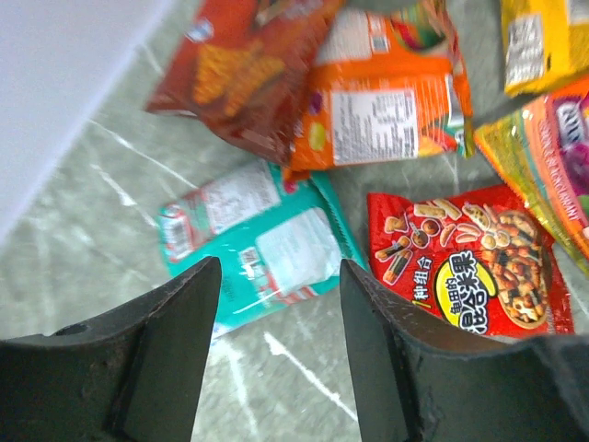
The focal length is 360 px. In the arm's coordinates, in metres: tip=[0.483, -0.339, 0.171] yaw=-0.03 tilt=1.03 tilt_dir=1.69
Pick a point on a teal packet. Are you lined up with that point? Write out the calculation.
Teal packet: at (259, 239)
Spot straight below the gripper: (341, 271)
Error right in the image: about -0.058 m
Error up in the image: about 0.023 m
Image right, in the arm's axes = (cos(yaw), sin(yaw)) = (cos(-0.03), sin(-0.03)) = (1.000, -0.030)
Image up, in the arm's axes = (-sin(yaw), cos(yaw)) = (0.030, 1.000)
Move = error right * image right + error up * image up = -0.058 * (1.000, -0.030) + 0.023 * (0.030, 1.000) = (-0.057, 0.025) m
Goal = tip + move = (0.483, -0.339) + (-0.057, 0.025) = (0.426, -0.314) m
Length of the move = sqrt((-0.057)^2 + 0.025^2) = 0.062 m
Lined up (within 0.02 m)? 0.062 >= 0.02, so no
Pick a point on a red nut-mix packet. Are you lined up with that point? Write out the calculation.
Red nut-mix packet: at (465, 267)
Spot straight below the gripper: (341, 271)
Error right in the image: about 0.083 m
Error up in the image: about 0.001 m
Image right, in the arm's axes = (cos(yaw), sin(yaw)) = (cos(-0.03), sin(-0.03)) = (1.000, -0.030)
Image up, in the arm's axes = (-sin(yaw), cos(yaw)) = (0.030, 1.000)
Move = error right * image right + error up * image up = 0.083 * (1.000, -0.030) + 0.001 * (0.030, 1.000) = (0.083, -0.001) m
Goal = tip + move = (0.483, -0.339) + (0.083, -0.001) = (0.566, -0.340) m
Length of the move = sqrt(0.083^2 + (-0.001)^2) = 0.083 m
Lined up (within 0.02 m)? 0.083 >= 0.02, so no
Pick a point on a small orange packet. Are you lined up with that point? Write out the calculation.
Small orange packet: at (382, 102)
Spot straight below the gripper: (341, 271)
Error right in the image: about 0.036 m
Error up in the image: about 0.118 m
Image right, in the arm's axes = (cos(yaw), sin(yaw)) = (cos(-0.03), sin(-0.03)) = (1.000, -0.030)
Image up, in the arm's axes = (-sin(yaw), cos(yaw)) = (0.030, 1.000)
Move = error right * image right + error up * image up = 0.036 * (1.000, -0.030) + 0.118 * (0.030, 1.000) = (0.040, 0.117) m
Goal = tip + move = (0.483, -0.339) + (0.040, 0.117) = (0.523, -0.222) m
Length of the move = sqrt(0.040^2 + 0.117^2) = 0.124 m
Lined up (within 0.02 m)? 0.124 >= 0.02, so no
